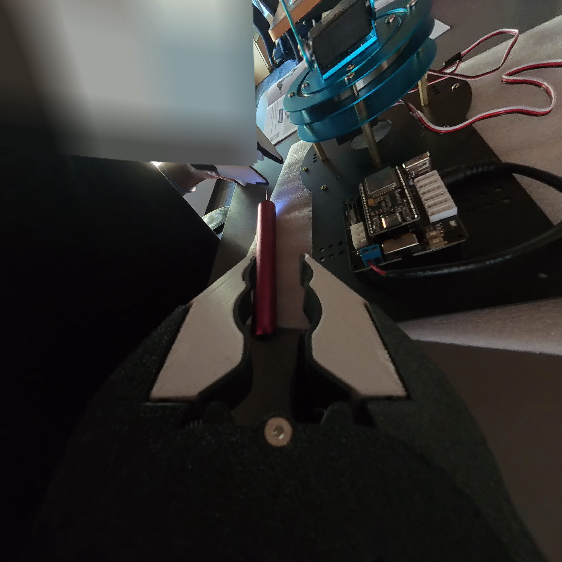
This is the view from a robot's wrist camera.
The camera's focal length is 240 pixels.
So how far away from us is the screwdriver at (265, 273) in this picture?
~20.4cm
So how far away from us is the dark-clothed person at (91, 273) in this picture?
~19.2cm
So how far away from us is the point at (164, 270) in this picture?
~26.1cm
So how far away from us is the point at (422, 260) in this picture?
~14.1cm
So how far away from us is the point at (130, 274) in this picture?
~22.2cm
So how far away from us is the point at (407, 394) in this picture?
~6.3cm
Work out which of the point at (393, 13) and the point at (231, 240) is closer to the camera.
the point at (393, 13)
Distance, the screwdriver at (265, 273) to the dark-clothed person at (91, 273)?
~14.2cm
